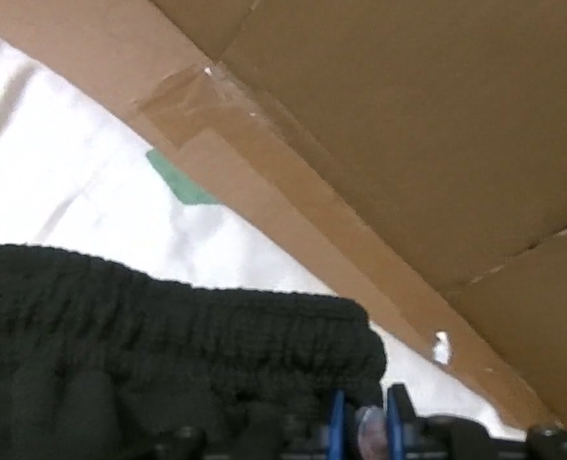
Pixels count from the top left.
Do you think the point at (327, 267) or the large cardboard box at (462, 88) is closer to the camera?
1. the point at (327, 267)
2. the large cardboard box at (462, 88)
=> 2
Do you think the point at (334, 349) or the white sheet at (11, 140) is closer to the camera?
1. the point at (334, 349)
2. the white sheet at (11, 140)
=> 1
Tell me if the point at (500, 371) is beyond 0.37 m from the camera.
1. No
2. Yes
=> 1
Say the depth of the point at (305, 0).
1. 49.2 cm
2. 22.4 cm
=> 2
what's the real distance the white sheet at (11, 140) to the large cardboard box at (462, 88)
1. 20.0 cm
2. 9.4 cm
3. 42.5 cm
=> 1
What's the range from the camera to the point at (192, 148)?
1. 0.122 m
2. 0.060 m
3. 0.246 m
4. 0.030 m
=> 3
